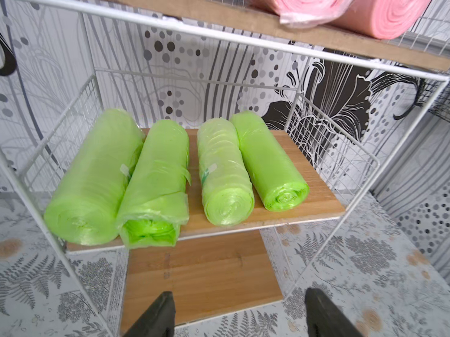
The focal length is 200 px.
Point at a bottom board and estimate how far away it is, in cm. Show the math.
Location: (217, 273)
Endpoints: (125, 292), (271, 266)
Apparent size = √((271 - 125)² + (292 - 266)²) = 148 px
True size ≈ 28.3 cm
Depth = focal length × true size / apparent size = 200 × 28.3 / 148 = 38.2 cm
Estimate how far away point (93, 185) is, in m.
0.155
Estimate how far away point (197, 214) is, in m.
0.213
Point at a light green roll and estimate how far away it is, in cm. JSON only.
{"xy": [82, 208], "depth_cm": 14.6}
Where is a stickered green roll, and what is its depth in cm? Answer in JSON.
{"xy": [152, 214], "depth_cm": 14.7}
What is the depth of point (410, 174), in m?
0.659
